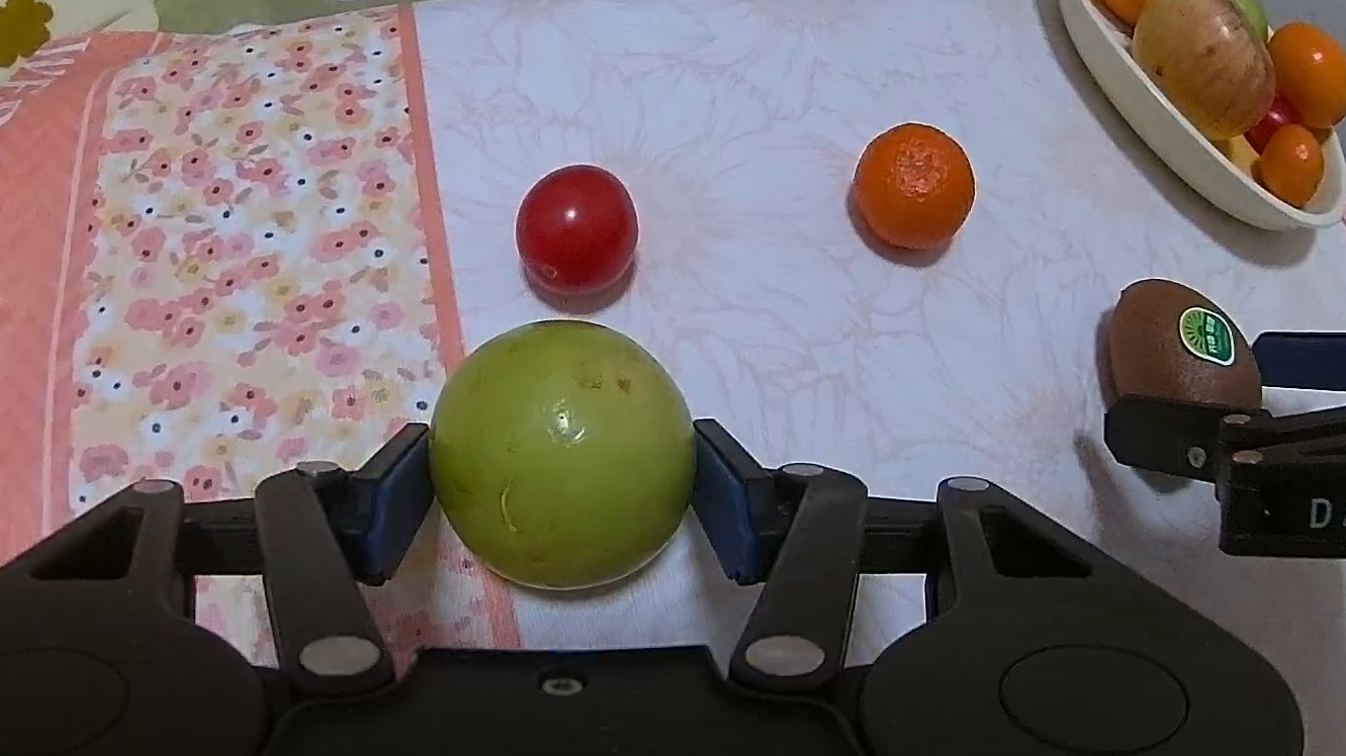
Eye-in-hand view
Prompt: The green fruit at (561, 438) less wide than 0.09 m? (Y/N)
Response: Y

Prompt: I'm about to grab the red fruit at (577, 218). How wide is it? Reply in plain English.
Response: To grasp the red fruit at (577, 218), the gripper must open about 0.030 m.

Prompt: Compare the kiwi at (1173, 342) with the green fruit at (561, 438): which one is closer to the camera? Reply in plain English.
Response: Of the green fruit at (561, 438) and the kiwi at (1173, 342), the one nearer the lens is the green fruit.

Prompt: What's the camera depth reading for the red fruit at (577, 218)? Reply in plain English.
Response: From the lens, the red fruit at (577, 218) is about 0.178 m away.

